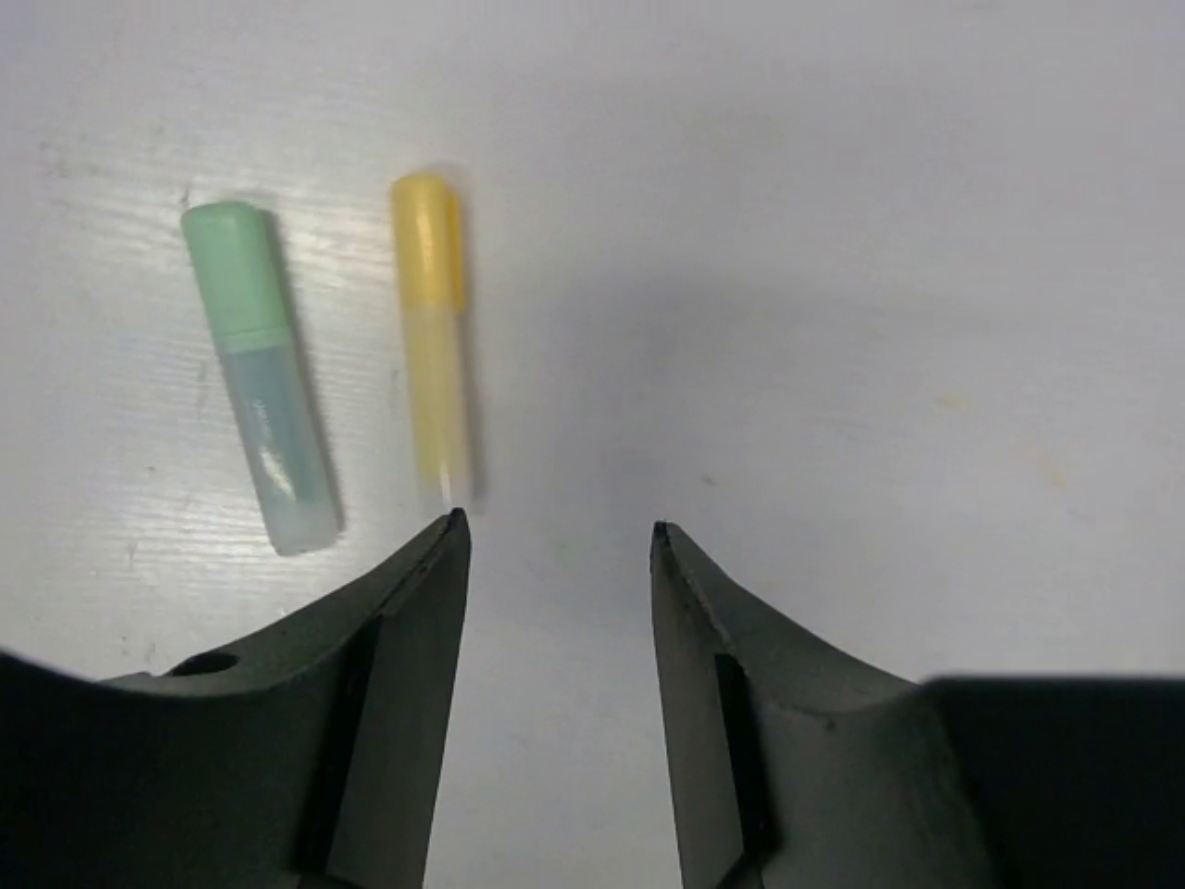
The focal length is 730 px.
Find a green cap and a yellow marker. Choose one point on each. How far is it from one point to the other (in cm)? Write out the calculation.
Green cap: at (228, 236), depth ≈ 22.7 cm
Yellow marker: at (426, 208), depth ≈ 23.3 cm
Difference in the image plane ≈ 6.2 cm
Depth difference = 23.3 - 22.7 = 0.6 cm
Straight-line distance = sqrt(difference in the image plane^2 + depth difference^2) = sqrt(6.2^2 + 0.6^2) = 6.2 cm
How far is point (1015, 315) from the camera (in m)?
0.303
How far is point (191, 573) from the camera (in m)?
0.260
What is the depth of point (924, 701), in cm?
3.6
